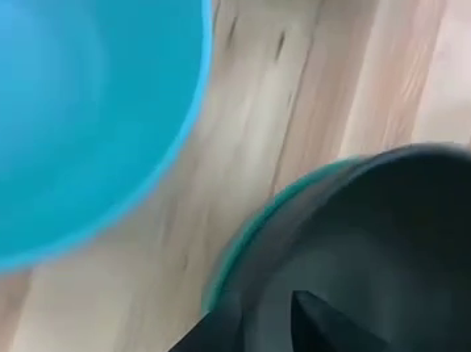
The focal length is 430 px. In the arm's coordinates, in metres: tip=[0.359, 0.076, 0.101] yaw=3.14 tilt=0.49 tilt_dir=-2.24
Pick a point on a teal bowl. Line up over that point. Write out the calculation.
Teal bowl: at (1, 107)
Going straight down, the gripper lands at: (180, 280)
Offset right in the picture ≈ -0.079 m
Offset up in the picture ≈ 0.076 m
Picture right, in the arm's axes = (cos(yaw), sin(yaw)) = (cos(3.14), sin(3.14)) = (-1.000, 0.002)
Picture up, in the arm's axes = (-sin(yaw), cos(yaw)) = (-0.002, -1.000)
Move = offset right · picture right + offset up · picture up = -0.079 · (-1.000, 0.002) + 0.076 · (-0.002, -1.000) = (0.079, -0.076) m
Goal = tip + move = (0.359, 0.076) + (0.079, -0.076) = (0.438, 0.000) m
Length of the move = √(0.079² + (-0.076)²) = 0.110 m
Already lined up (within 0.02 m)? 0.110 ≥ 0.02, so no
